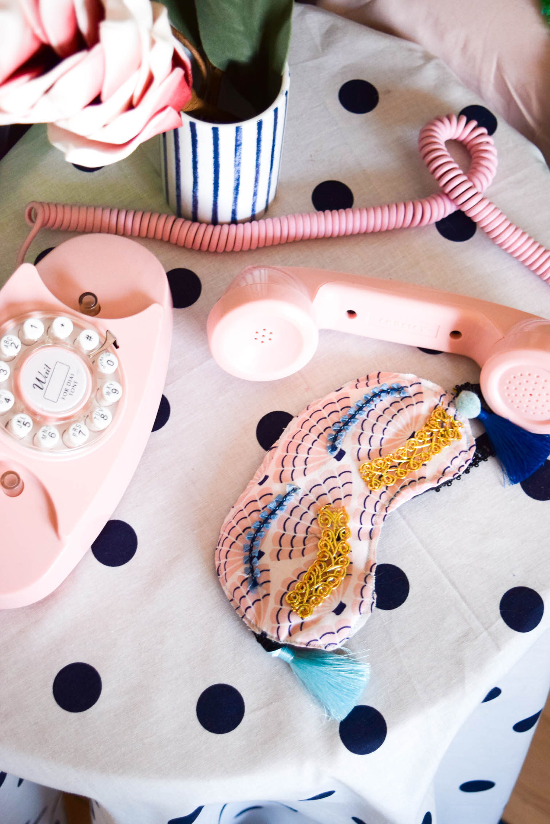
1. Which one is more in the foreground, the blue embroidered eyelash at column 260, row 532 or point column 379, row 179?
It looks like the blue embroidered eyelash at column 260, row 532 is nearer.
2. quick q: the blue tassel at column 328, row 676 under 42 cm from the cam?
No.
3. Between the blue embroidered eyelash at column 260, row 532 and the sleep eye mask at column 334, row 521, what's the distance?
Somewhere around 4.4 cm.
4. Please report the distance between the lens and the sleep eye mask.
61.9 cm.
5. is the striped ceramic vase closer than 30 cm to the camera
No.
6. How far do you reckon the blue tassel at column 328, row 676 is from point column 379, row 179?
Estimated: 34.4 cm.
